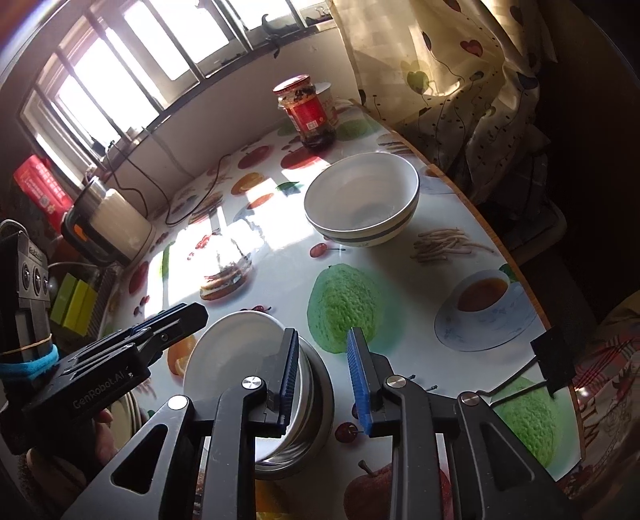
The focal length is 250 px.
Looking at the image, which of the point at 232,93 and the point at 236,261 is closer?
the point at 236,261

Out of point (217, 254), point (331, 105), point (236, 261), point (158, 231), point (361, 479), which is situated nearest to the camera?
point (361, 479)

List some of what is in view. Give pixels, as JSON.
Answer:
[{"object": "metal bowl", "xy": [315, 404]}]

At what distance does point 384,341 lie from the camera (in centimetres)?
19.5

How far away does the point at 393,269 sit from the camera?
0.739 feet

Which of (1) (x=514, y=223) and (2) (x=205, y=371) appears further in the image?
(1) (x=514, y=223)

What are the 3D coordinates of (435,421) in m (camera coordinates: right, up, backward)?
(0.037, -0.049, -0.063)

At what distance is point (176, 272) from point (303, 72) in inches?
21.31

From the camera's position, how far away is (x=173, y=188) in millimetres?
618

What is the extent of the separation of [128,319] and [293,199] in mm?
408

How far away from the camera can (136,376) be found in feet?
0.28

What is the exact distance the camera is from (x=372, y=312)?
0.696 feet

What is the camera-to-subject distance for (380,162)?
0.23 metres

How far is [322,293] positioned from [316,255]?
0.05 meters

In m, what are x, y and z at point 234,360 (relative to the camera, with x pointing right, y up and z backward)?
(-0.068, -0.070, -0.178)

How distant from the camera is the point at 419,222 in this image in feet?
0.78

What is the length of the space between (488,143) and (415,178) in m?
0.33

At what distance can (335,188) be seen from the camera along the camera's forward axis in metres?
0.25
